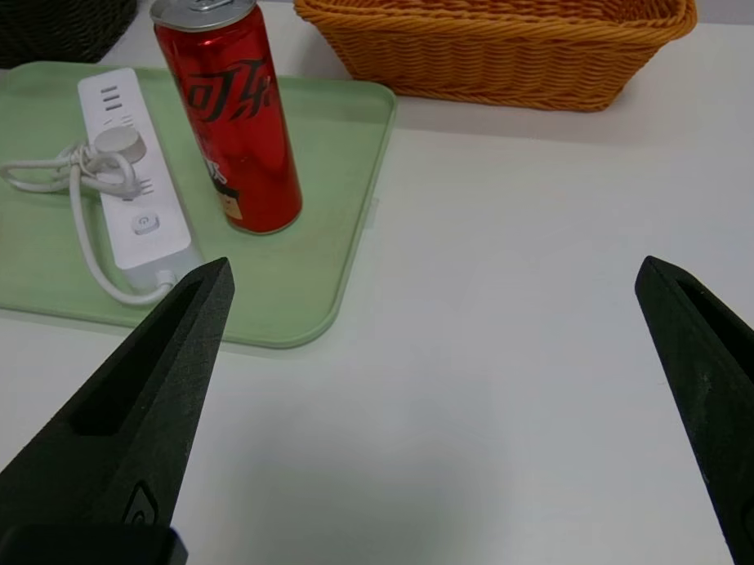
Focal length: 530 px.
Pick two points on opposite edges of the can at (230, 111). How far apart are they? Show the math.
Real size ~ 5.2 cm
Edges: (189, 121), (280, 101)
Size in pixels = sqrt((280 - 189)**2 + (121 - 101)**2) = 93 px
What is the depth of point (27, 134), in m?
0.457
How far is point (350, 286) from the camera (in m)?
0.346
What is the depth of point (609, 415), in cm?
28.6
